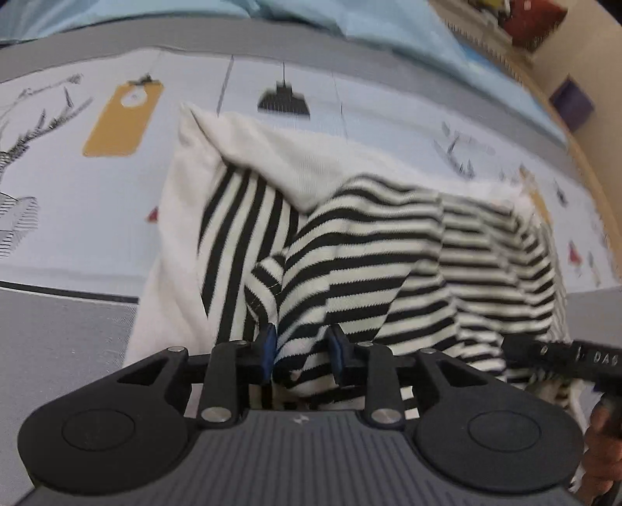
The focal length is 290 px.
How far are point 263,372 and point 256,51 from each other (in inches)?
16.06

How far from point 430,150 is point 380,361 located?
12.94 inches

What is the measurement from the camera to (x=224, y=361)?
0.282ft

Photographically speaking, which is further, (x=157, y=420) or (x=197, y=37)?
(x=197, y=37)

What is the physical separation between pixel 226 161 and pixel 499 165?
427 mm

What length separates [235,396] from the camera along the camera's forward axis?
2.65 inches

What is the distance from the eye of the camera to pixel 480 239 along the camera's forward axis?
228 millimetres

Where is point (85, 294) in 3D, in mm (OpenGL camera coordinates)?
(-161, -24, -166)

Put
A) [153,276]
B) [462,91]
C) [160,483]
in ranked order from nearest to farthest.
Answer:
[160,483] → [153,276] → [462,91]

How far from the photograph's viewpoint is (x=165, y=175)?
8.59 inches

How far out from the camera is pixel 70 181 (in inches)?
7.44

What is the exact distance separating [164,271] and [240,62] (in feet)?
0.963

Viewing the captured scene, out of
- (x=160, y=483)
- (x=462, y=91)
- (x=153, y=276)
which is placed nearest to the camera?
(x=160, y=483)

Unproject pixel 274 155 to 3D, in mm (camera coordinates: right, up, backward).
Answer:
(-25, 82, -212)

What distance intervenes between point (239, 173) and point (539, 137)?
812 mm

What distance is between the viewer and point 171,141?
233 millimetres

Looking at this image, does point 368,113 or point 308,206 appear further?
point 368,113

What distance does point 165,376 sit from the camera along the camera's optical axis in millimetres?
73

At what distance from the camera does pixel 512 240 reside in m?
0.243

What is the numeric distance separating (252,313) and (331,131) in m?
0.217

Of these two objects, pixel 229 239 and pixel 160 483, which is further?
pixel 229 239

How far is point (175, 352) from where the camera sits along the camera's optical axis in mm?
89

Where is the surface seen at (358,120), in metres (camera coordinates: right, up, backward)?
(0.062, 0.168, -0.312)
